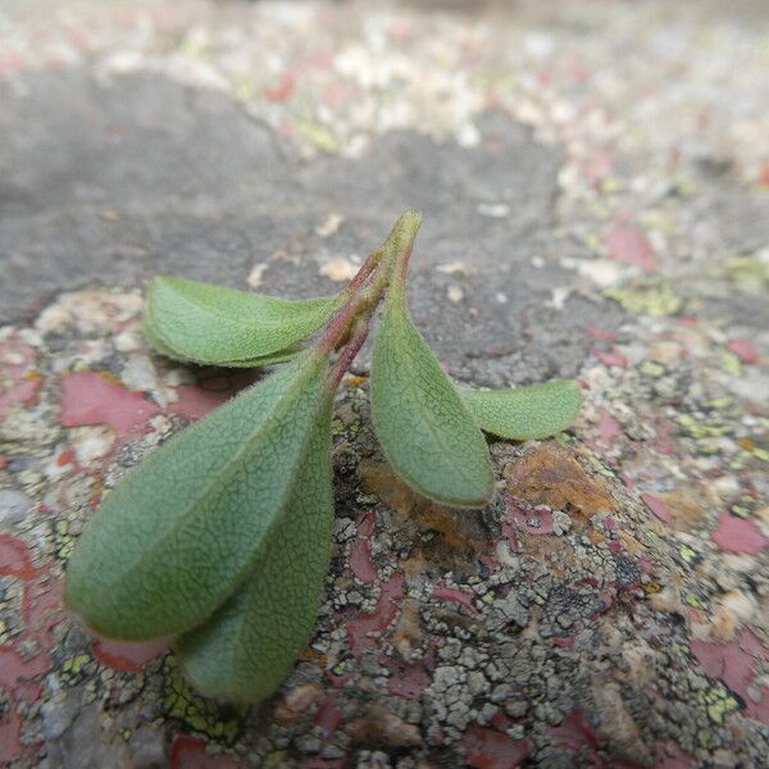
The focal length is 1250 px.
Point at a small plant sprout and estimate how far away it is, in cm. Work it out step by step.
Pixel: (273, 469)
Opposite edges: (100, 635), (419, 223)
Size in the image = √((419 - 100)² + (635 - 223)²) = 521 px
Real size ≈ 3.0 cm
Distance from the camera = focal length · real size / size in the image = 1250 · 3.0 / 521 = 7.2 cm
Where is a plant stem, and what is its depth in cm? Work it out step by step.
Pixel: (368, 292)
Opposite edges: (332, 380), (414, 212)
Size in the image = √((414 - 332)² + (380 - 212)²) = 187 px
Real size ≈ 1.2 cm
Distance from the camera = focal length · real size / size in the image = 1250 · 1.2 / 187 = 8.0 cm
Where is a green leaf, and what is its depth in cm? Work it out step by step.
Pixel: (271, 595)
Opposite edges: (219, 697), (330, 410)
Size in the image = √((330 - 219)² + (697 - 410)²) = 308 px
Real size ≈ 1.7 cm
Distance from the camera = focal length · real size / size in the image = 1250 · 1.7 / 308 = 6.9 cm
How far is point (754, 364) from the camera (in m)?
0.098
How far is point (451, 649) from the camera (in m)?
0.073
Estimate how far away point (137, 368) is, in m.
0.090
